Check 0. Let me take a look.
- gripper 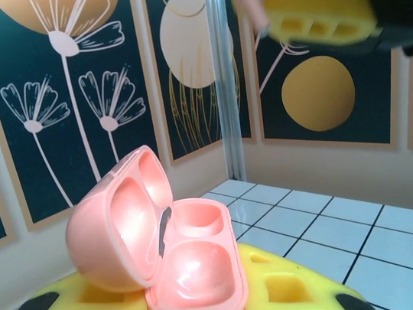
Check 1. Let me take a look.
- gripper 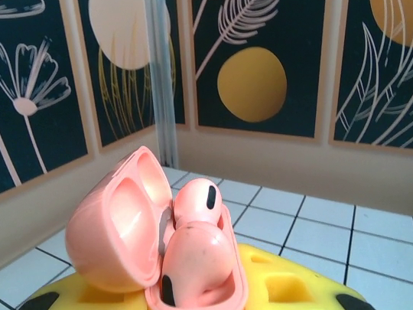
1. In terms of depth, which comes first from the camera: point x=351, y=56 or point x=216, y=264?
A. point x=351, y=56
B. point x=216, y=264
B. point x=216, y=264
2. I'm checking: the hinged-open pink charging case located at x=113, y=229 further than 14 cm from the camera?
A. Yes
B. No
B. No
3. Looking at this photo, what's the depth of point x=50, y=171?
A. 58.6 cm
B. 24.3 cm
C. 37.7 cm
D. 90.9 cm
A. 58.6 cm
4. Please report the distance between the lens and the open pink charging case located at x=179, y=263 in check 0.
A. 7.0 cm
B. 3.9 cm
A. 7.0 cm
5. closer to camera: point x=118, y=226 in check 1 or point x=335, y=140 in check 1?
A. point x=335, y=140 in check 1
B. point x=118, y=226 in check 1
B. point x=118, y=226 in check 1
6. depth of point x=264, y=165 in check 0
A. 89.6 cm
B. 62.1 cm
A. 89.6 cm
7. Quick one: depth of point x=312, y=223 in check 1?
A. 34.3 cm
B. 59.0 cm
B. 59.0 cm
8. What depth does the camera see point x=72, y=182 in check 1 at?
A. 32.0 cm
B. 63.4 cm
B. 63.4 cm
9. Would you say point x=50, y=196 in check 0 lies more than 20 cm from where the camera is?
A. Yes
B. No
A. Yes
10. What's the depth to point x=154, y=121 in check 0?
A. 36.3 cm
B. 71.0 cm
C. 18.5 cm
B. 71.0 cm
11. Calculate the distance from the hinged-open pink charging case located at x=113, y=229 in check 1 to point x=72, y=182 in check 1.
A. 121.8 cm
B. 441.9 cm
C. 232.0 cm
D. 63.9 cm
D. 63.9 cm
